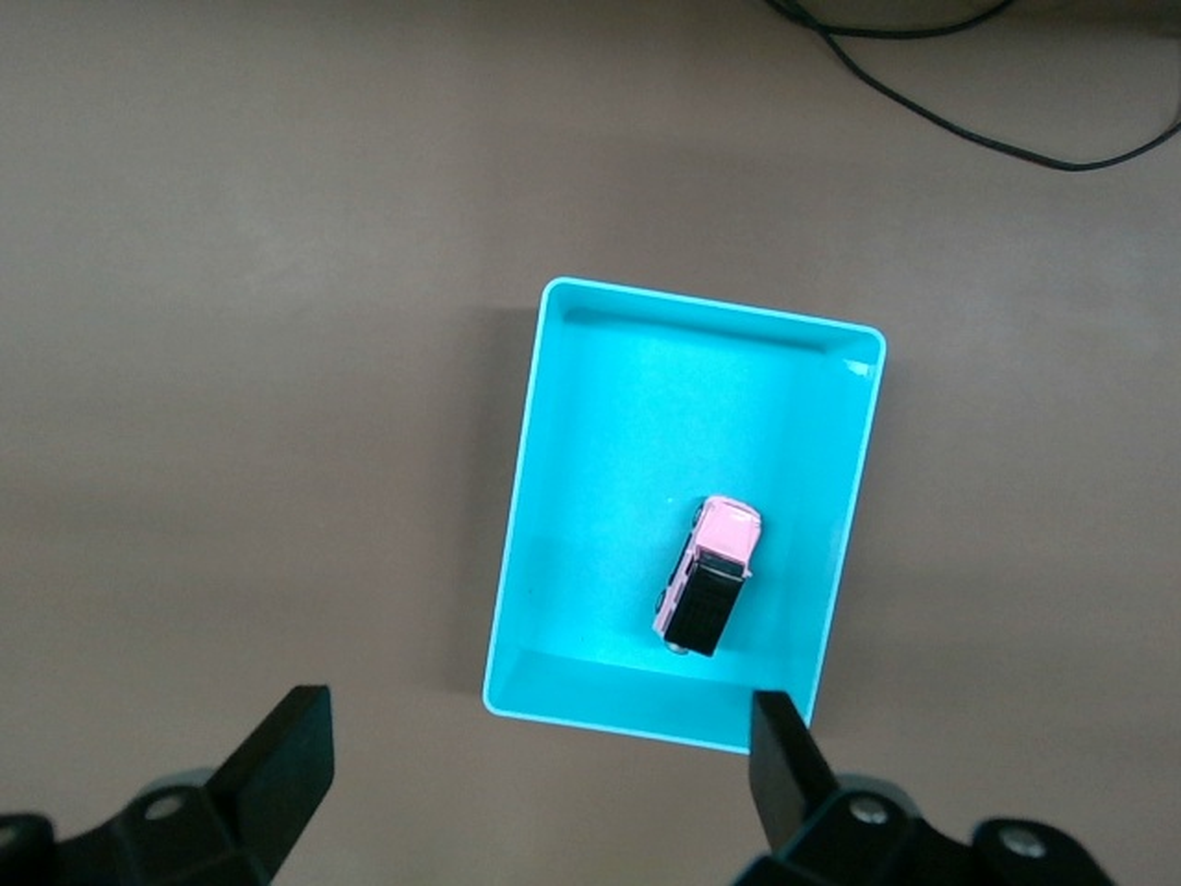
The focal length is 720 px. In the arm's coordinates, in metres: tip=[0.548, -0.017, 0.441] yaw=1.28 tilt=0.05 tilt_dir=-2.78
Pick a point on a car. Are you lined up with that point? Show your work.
Car: pixel (698, 598)
Where the gripper would land: (593, 476)
Error right in the picture ≈ 0.083 m
Error up in the picture ≈ -0.092 m
Picture right, in the arm's axes = (cos(yaw), sin(yaw)) = (cos(1.28), sin(1.28)) = (0.287, 0.958)
Picture up, in the arm's axes = (-sin(yaw), cos(yaw)) = (-0.958, 0.287)
Move = error right × picture right + error up × picture up = 0.083 × (0.287, 0.958) + (-0.092) × (-0.958, 0.287) = (0.112, 0.053) m
Goal = tip + move = (0.548, -0.017) + (0.112, 0.053) = (0.660, 0.036) m
Length of the move = √(0.112² + 0.053²) = 0.124 m
Lined up (within 0.02 m)? 0.124 ≥ 0.02, so no
